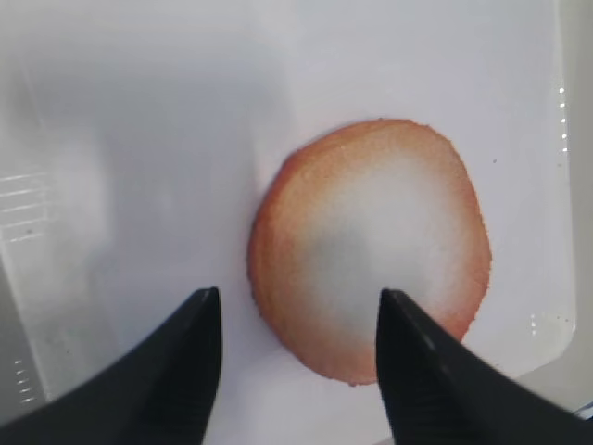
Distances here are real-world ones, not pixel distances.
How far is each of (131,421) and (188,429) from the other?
0.102ft

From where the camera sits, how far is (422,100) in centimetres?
17.4

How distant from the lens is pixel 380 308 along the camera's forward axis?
11.4cm

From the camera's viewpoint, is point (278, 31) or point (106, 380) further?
point (278, 31)

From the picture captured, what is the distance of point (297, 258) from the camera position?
0.149 metres

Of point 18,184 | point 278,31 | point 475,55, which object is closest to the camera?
point 18,184

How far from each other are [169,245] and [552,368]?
0.621 feet

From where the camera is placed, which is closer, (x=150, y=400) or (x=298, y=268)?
(x=150, y=400)

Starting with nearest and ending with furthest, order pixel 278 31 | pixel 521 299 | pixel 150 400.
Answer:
pixel 150 400 < pixel 278 31 < pixel 521 299

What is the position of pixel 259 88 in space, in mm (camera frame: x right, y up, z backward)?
(-12, 37, -147)

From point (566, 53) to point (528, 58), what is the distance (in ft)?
0.059

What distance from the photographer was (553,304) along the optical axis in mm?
213

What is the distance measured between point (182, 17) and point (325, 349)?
0.381 ft

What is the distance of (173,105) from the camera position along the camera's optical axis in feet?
0.451

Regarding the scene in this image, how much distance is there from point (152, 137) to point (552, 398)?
0.207 metres

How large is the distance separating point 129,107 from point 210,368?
0.077 m

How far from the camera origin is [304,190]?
147mm

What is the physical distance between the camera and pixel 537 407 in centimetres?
6.8

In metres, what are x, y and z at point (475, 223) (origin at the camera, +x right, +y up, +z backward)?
(0.069, -0.008, -0.176)

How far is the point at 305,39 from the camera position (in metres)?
0.151

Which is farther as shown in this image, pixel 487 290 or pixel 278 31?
pixel 487 290

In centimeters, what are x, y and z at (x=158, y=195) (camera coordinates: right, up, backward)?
(-4.2, 0.2, -13.9)

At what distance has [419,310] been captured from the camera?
0.340 feet
